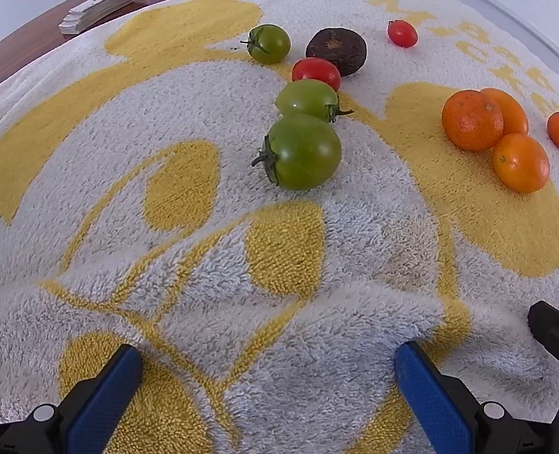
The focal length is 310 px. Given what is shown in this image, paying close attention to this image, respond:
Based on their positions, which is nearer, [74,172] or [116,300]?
[116,300]

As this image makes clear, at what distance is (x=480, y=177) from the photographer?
15.3 cm

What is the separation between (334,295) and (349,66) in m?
0.148

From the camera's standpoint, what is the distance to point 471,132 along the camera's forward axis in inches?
5.66

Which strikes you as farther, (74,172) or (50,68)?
(50,68)

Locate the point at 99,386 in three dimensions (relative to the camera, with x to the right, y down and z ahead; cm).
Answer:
(-5.4, 4.7, 7.2)

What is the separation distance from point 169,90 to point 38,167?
0.100 meters

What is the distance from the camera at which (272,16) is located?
0.796 ft

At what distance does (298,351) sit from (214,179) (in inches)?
3.46

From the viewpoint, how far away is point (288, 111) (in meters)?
0.151

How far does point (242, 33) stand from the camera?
222mm

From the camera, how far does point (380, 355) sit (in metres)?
0.101

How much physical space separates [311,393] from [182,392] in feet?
0.152

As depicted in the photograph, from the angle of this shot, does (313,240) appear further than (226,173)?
No

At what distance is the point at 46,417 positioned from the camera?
5.3 centimetres

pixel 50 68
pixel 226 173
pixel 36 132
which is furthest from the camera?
pixel 50 68

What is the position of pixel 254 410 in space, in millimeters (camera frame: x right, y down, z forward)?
(-8, 62, 92)

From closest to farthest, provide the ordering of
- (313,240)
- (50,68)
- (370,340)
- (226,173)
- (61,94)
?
(370,340)
(313,240)
(226,173)
(61,94)
(50,68)

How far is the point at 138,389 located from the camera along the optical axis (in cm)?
9.5

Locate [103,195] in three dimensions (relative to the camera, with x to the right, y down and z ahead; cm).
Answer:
(-9.0, -1.8, 14.0)

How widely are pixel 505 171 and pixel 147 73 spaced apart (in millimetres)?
246

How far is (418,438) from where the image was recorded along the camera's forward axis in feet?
0.287

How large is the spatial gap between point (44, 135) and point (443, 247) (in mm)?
257
